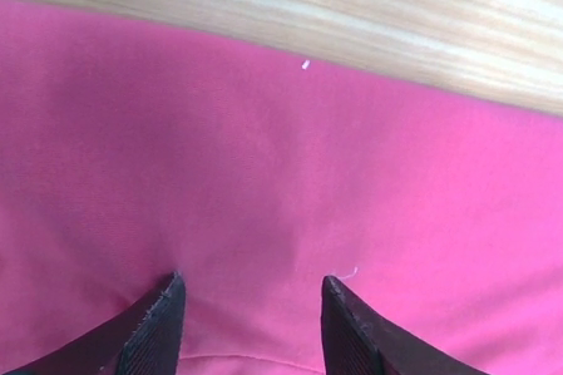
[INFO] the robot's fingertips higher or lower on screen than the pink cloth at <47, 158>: Lower
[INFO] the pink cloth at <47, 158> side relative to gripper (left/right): Left
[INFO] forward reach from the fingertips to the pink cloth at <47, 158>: 1.4 cm
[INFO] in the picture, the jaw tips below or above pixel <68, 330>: Above
